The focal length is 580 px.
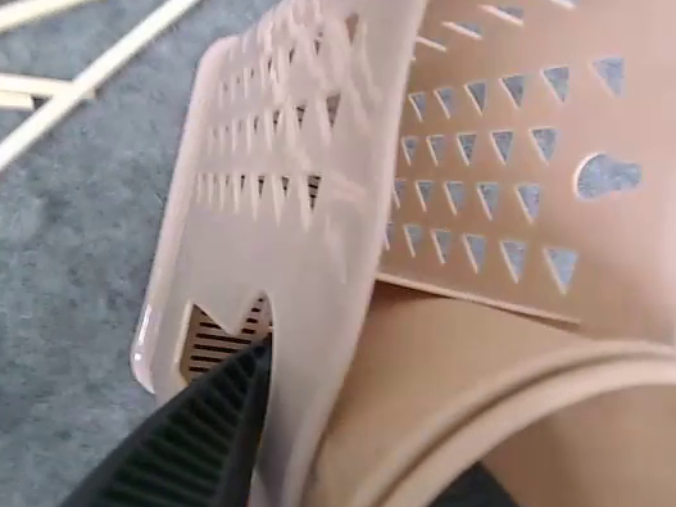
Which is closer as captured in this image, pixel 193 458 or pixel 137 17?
pixel 193 458

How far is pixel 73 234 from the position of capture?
0.693 feet

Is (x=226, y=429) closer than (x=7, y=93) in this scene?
Yes

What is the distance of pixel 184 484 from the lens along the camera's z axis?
89 millimetres

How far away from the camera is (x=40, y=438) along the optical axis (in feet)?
0.703

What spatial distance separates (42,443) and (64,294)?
56 mm

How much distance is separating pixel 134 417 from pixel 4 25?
0.481 ft

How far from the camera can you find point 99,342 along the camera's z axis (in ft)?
0.719

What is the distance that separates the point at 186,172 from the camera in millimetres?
223

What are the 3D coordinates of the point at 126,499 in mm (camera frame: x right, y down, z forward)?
(-31, 36, 84)

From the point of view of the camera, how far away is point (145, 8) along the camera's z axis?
0.213 metres

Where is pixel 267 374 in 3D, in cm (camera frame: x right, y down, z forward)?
(-1.5, 2.5, 12.1)

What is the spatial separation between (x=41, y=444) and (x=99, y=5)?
16.0cm

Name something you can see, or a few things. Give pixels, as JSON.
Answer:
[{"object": "beige basket", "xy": [499, 122]}, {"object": "paper cup", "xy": [566, 469]}]

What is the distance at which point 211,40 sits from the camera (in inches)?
8.82

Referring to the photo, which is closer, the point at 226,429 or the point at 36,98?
the point at 226,429

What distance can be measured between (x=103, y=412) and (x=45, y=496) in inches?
1.43

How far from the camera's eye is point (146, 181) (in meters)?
0.219
